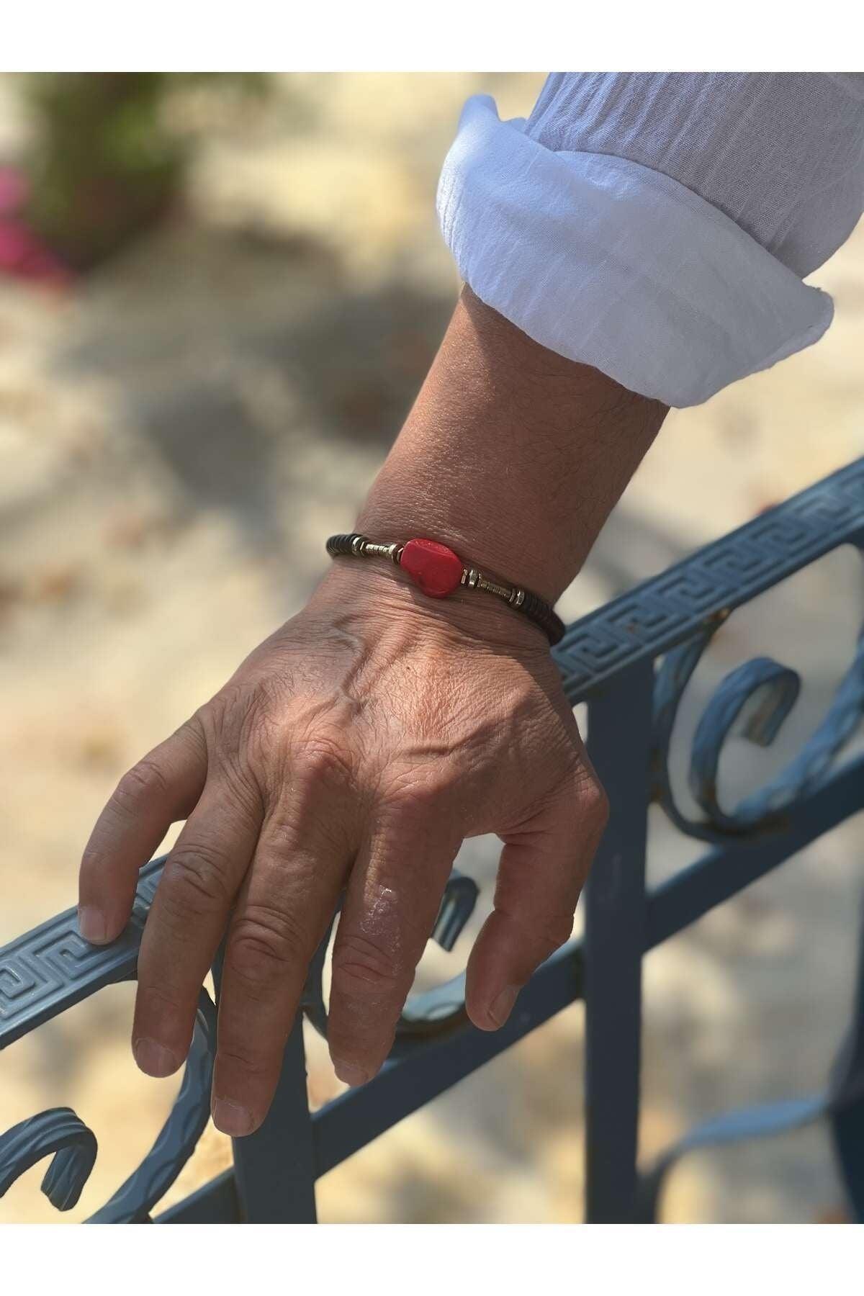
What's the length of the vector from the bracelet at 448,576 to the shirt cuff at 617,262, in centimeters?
10.4 cm.
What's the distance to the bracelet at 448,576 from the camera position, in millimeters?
668 mm.
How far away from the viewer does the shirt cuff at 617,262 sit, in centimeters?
65.6 cm.
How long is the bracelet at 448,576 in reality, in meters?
0.074 m.
